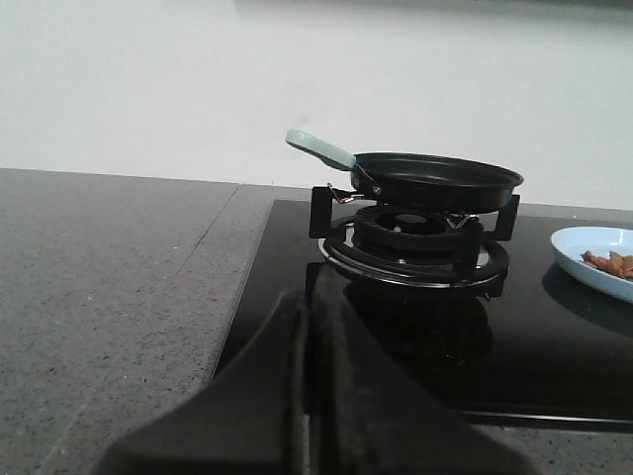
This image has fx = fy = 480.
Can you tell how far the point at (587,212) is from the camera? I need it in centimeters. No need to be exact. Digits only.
72
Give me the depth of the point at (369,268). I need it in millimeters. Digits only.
410
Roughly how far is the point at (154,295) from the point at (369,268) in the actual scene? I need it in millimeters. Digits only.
173
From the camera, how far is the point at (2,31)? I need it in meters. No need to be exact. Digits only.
0.67
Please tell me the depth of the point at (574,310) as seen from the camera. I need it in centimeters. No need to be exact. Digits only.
38
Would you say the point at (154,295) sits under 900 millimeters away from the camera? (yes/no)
Yes.
